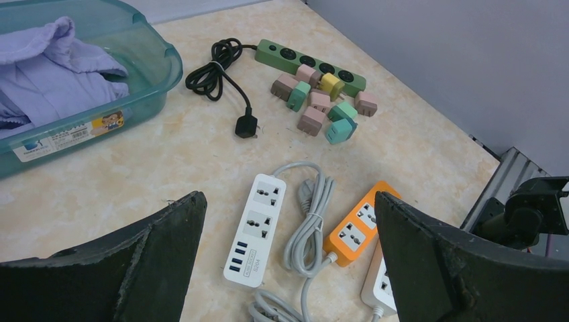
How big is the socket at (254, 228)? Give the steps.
True size ~ 15.5 cm
Edge pixels: (240, 284), (268, 176)
Apparent size = sqrt((268 - 240)**2 + (284 - 176)**2) = 112 px
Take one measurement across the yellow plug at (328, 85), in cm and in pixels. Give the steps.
True size ~ 5.0 cm
Edge pixels: (320, 79), (340, 93)
Apparent size = sqrt((340 - 320)**2 + (93 - 79)**2) = 24 px
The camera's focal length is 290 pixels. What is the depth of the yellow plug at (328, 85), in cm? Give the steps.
Distance from the camera = focal length * true size / apparent size = 290 * 5.0 / 24 = 60.4 cm
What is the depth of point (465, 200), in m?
0.563
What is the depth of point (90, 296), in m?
0.063
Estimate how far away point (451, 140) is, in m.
0.658
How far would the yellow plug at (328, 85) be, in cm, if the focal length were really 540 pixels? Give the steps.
Distance from the camera = focal length * true size / apparent size = 540 * 5.0 / 24 = 112.5 cm
